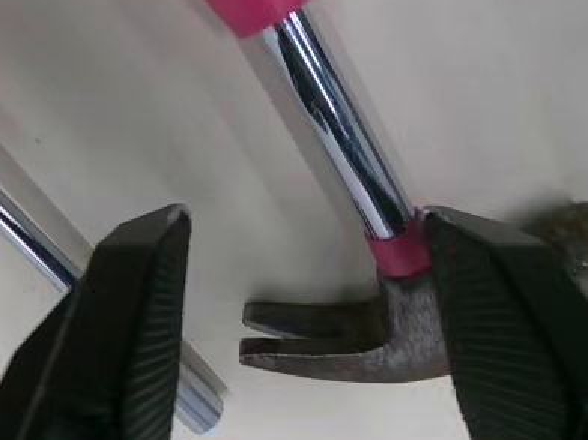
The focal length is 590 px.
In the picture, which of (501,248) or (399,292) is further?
(399,292)

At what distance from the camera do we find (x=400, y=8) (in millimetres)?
96

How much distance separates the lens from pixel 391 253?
109mm

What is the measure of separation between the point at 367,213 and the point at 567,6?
0.05 meters

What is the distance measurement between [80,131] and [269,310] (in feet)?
0.17

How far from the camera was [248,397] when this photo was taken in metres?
0.13

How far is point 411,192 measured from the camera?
0.11 meters

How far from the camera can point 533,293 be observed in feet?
0.24

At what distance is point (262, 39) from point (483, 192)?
5.0 cm

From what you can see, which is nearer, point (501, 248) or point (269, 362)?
point (501, 248)

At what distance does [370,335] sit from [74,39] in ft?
0.26

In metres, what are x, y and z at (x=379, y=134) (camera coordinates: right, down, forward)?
(0.015, -0.015, 0.106)

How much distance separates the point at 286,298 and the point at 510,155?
52 millimetres

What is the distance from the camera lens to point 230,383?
5.21 inches

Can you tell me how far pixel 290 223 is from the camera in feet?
0.37

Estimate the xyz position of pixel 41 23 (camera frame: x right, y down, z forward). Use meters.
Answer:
(-0.043, -0.033, 0.095)

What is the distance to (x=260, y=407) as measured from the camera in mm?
135

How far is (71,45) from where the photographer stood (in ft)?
0.32

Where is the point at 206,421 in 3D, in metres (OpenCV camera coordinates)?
(-0.019, 0.044, 0.131)

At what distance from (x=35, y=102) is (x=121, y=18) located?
2.2 cm

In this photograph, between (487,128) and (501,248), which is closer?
(501,248)
